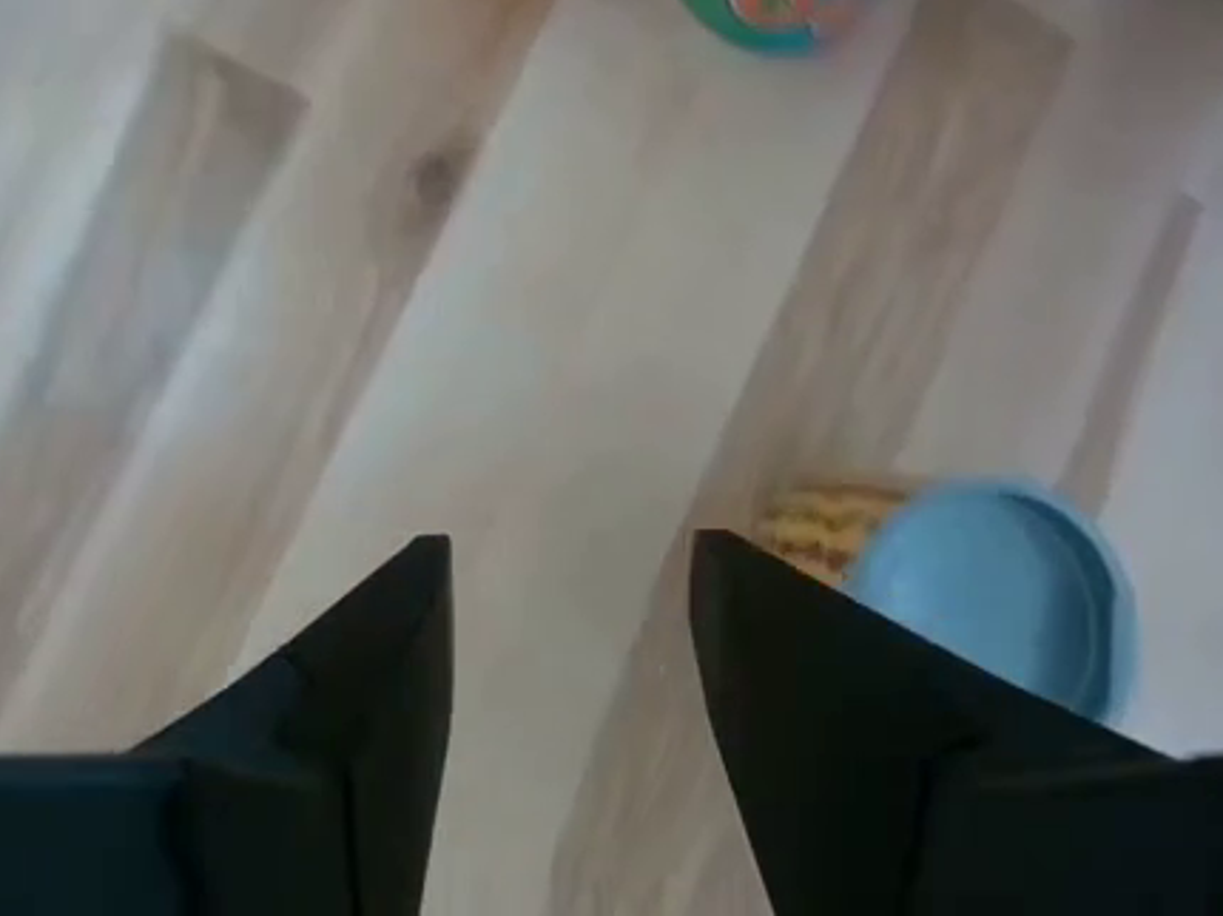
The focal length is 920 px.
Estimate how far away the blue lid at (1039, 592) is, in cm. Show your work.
True size ≈ 5.7 cm
Opposite edges: (889, 517), (1133, 640)
Apparent size = √((1133 − 889)² + (640 − 517)²) = 273 px
Distance = focal length × true size / apparent size = 920 × 5.7 / 273 = 19.2 cm
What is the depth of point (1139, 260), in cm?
25.3
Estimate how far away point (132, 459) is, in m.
0.223
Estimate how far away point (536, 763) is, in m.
0.230
